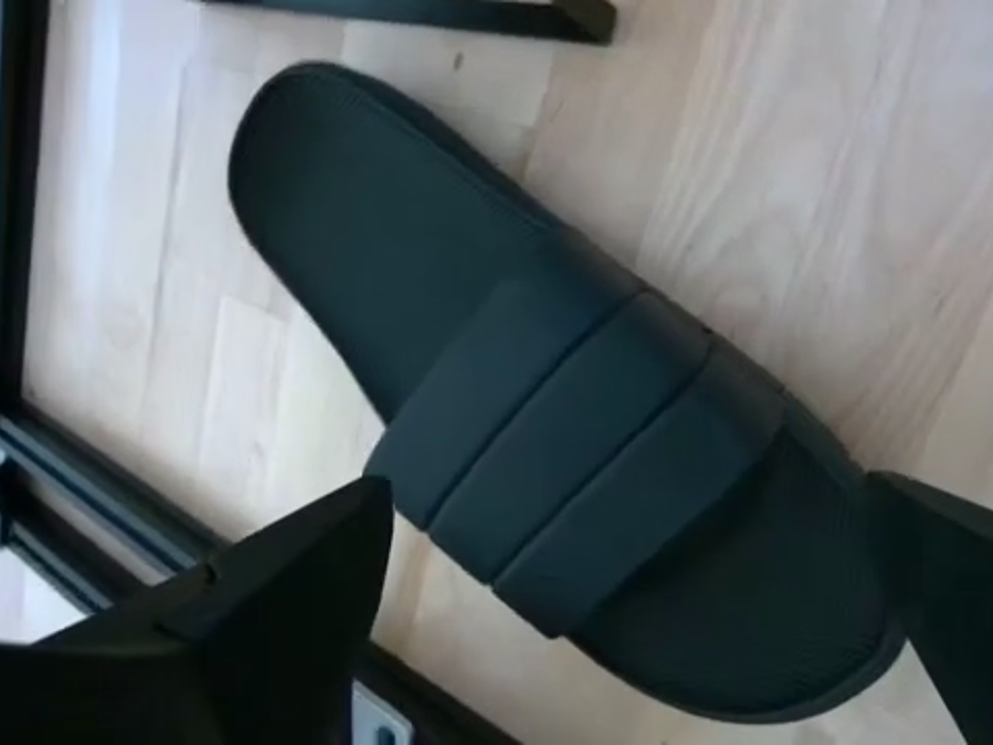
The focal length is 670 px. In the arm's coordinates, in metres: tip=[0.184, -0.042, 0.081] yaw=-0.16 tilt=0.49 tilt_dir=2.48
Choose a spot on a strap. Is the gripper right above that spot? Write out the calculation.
Strap: pixel (677, 468)
Where the gripper would land: (720, 427)
Offset right in the picture ≈ -0.010 m
Offset up in the picture ≈ -0.011 m
Picture right, in the arm's axes = (cos(yaw), sin(yaw)) = (cos(-0.16), sin(-0.16)) = (0.987, -0.159)
Picture up, in the arm's axes = (-sin(yaw), cos(yaw)) = (0.159, 0.987)
Move = offset right × picture right + offset up × picture up = -0.010 × (0.987, -0.159) + (-0.011) × (0.159, 0.987) = (-0.012, -0.009) m
New position = tip + move = (0.184, -0.042) + (-0.012, -0.009) = (0.172, -0.051) m
Length of the move = √((-0.012)² + (-0.009)²) = 0.015 m
Lined up (within 0.02 m)? 0.015 < 0.02, so yes
